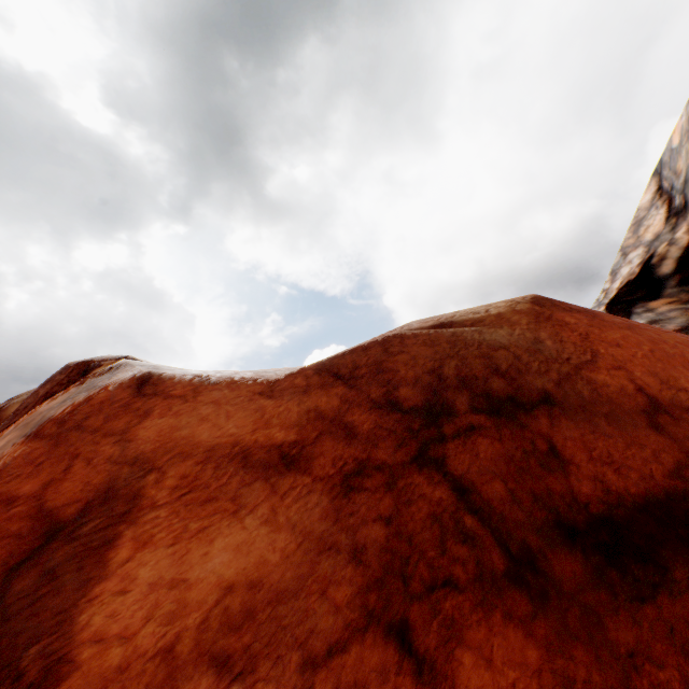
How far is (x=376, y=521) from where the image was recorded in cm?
251

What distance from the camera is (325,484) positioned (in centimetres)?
284

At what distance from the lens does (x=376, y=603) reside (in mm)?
2041

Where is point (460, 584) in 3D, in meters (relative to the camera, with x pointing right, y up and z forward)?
(0.66, -1.38, 1.98)

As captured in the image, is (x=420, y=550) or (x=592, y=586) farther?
(x=420, y=550)

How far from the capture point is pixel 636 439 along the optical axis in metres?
2.40

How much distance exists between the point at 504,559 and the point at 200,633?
1.78 meters

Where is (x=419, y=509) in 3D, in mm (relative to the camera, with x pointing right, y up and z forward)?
(529, -1168, 2436)

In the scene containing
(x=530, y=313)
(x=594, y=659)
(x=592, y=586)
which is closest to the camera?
(x=594, y=659)

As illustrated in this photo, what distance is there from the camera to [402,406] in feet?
10.7

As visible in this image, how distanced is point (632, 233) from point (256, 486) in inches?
669

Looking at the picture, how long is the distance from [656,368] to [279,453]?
10.2 ft

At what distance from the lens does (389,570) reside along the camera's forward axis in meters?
2.20

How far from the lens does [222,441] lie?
9.84ft

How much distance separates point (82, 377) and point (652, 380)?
364 inches

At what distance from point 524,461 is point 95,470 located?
324 cm

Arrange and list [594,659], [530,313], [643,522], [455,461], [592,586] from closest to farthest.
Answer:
[594,659] < [592,586] < [643,522] < [455,461] < [530,313]

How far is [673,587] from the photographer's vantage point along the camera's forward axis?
5.78 feet

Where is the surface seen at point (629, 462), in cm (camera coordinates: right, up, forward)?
(190, -79, 230)

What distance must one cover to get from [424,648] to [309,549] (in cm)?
98

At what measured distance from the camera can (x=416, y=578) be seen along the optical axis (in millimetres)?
2096

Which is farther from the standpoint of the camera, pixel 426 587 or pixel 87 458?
pixel 87 458

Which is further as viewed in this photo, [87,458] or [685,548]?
[87,458]
